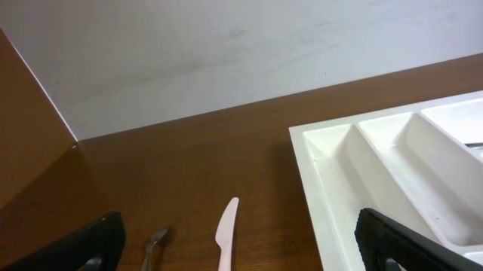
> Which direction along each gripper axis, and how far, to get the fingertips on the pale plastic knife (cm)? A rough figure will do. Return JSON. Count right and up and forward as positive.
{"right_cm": -2, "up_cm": -16, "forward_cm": 14}
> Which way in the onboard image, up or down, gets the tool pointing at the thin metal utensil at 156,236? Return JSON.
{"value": "down"}
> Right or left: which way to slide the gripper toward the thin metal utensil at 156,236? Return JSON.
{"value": "left"}
